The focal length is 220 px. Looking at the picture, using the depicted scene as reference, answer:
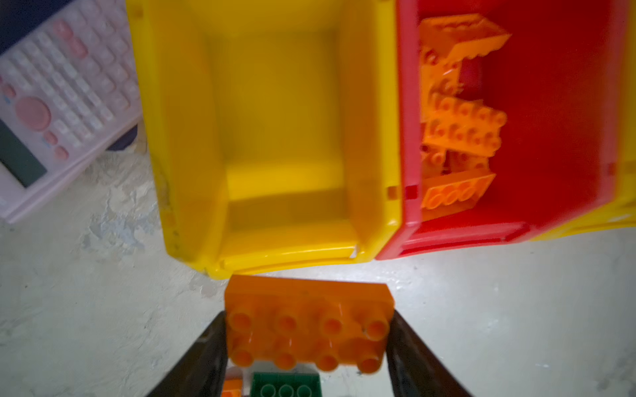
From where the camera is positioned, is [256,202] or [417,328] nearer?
[256,202]

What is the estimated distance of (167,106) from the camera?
0.354ft

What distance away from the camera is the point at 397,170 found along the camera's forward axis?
0.379ft

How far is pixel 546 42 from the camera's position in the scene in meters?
0.140

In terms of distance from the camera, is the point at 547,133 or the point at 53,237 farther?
the point at 53,237

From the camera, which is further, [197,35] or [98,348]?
[98,348]

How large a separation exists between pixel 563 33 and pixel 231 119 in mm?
221

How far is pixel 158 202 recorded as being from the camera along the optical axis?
0.360ft

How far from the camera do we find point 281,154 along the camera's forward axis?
0.606 feet

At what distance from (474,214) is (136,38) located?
233 mm

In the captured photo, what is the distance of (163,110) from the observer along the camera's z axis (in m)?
0.106

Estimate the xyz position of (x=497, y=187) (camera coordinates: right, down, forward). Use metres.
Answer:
(0.157, -0.003, 0.182)

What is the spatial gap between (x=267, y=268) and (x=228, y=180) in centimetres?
7.5

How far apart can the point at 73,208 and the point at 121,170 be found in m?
0.051

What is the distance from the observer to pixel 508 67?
164 mm

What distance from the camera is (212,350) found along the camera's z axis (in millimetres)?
72

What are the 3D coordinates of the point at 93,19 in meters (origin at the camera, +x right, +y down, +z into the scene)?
(-0.141, -0.107, 0.147)

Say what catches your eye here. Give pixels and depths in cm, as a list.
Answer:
- orange lego (307, 326): 8.6 cm
